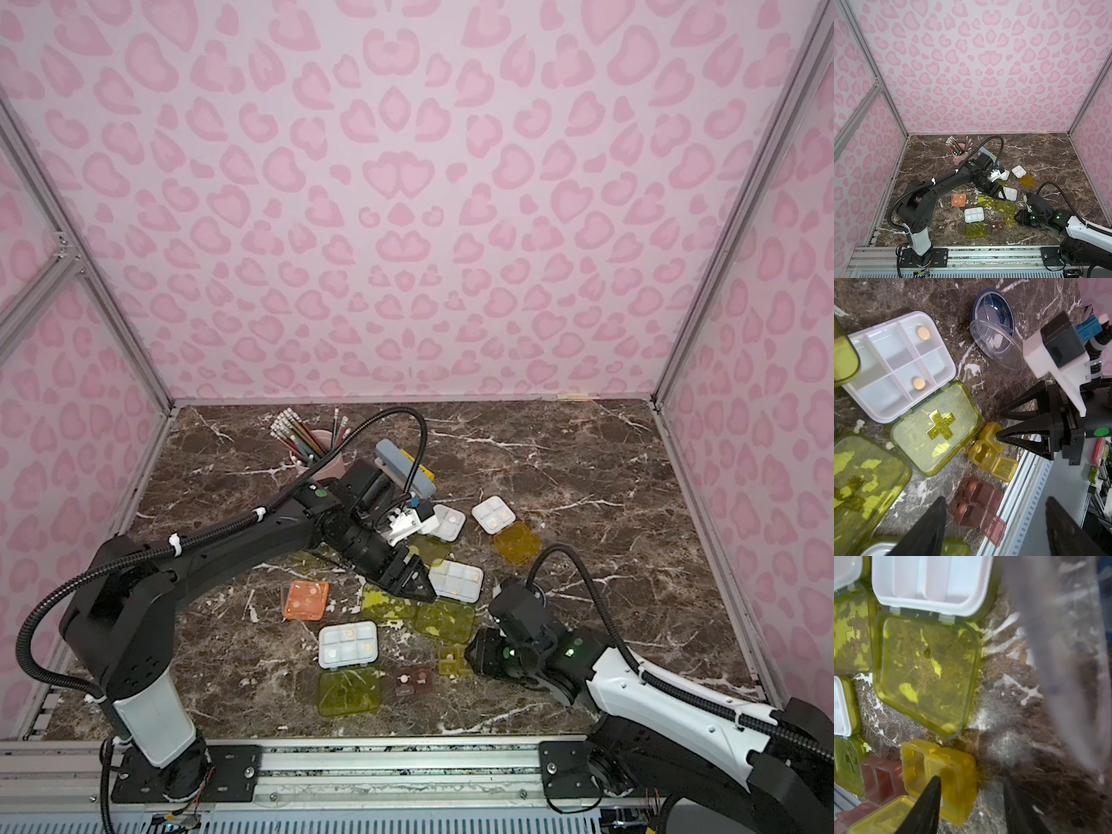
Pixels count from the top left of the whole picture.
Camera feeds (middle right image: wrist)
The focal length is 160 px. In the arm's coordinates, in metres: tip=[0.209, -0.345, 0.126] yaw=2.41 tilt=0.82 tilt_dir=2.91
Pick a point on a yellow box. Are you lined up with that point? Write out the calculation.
Yellow box: at (986, 447)
Spot straight below the gripper: (926, 455)
Error right in the image ≈ 0.076 m
Error up in the image ≈ -0.004 m
Image right, in the arm's axes = (cos(yaw), sin(yaw)) = (cos(2.41), sin(2.41)) = (-0.744, 0.668)
Image up, in the arm's axes = (-sin(yaw), cos(yaw)) = (-0.668, -0.744)
Move = error right × image right + error up × image up = 0.076 × (-0.744, 0.668) + (-0.004) × (-0.668, -0.744) = (-0.054, 0.054) m
New position = tip + move = (0.209, -0.345) + (-0.054, 0.054) = (0.155, -0.291) m
Length of the move = √((-0.054)² + 0.054²) = 0.076 m
Lined up (within 0.02 m)? 0.076 ≥ 0.02, so no
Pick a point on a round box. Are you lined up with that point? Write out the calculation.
Round box: at (992, 313)
Spot straight below the gripper: (926, 455)
Error right in the image ≈ 0.098 m
Error up in the image ≈ 0.172 m
Image right, in the arm's axes = (cos(yaw), sin(yaw)) = (cos(2.41), sin(2.41)) = (-0.744, 0.668)
Image up, in the arm's axes = (-sin(yaw), cos(yaw)) = (-0.668, -0.744)
Move = error right × image right + error up × image up = 0.098 × (-0.744, 0.668) + 0.172 × (-0.668, -0.744) = (-0.188, -0.063) m
New position = tip + move = (0.209, -0.345) + (-0.188, -0.063) = (0.021, -0.408) m
Length of the move = √((-0.188)² + (-0.063)²) = 0.198 m
Lined up (within 0.02 m)? 0.198 ≥ 0.02, so no
